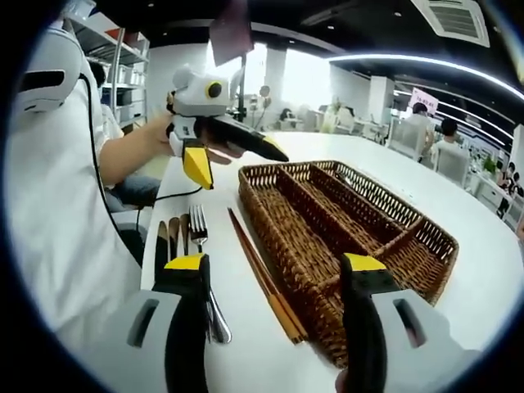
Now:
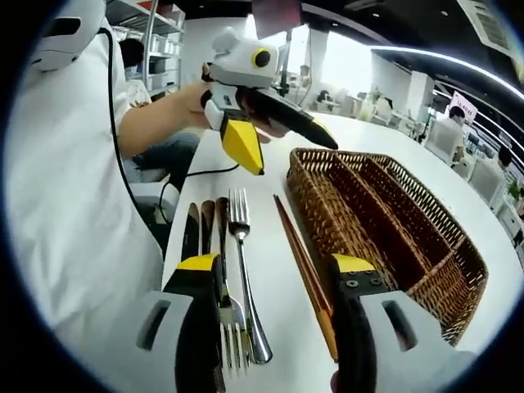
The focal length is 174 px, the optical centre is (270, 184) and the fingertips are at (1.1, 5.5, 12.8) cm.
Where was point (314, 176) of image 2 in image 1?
[264, 188]
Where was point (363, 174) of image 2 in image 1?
[311, 181]
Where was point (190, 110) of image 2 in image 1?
[159, 141]
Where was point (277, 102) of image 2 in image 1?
[232, 127]
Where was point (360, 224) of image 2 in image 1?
[306, 223]
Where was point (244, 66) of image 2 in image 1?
[199, 99]
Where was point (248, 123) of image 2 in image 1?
[201, 148]
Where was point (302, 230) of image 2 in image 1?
[252, 233]
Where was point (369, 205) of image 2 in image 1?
[311, 206]
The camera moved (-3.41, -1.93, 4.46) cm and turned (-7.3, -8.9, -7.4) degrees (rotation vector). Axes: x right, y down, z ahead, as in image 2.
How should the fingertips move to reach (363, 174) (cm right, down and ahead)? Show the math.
Same point in image 1: (311, 181)
Lens distortion: too large to triangulate
Depth ≈ 31.7 cm
Right of the camera ≈ 18.8 cm
Down from the camera ≈ -2.0 cm
Offset = (right, down, depth) - fingertips = (18.8, -2.0, 31.7) - (1.1, 5.5, 12.8) = (17.7, -7.5, 18.9) cm
If I closed now, would that point be between the fingertips? no
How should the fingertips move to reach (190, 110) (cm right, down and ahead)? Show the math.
Same point in image 1: (159, 141)
Lens distortion: too large to triangulate
Depth ≈ 22.3 cm
Right of the camera ≈ -11.9 cm
Down from the camera ≈ -11.0 cm
Offset = (right, down, depth) - fingertips = (-11.9, -11.0, 22.3) - (1.1, 5.5, 12.8) = (-13.0, -16.5, 9.5) cm
If I closed now, would that point be between the fingertips? no
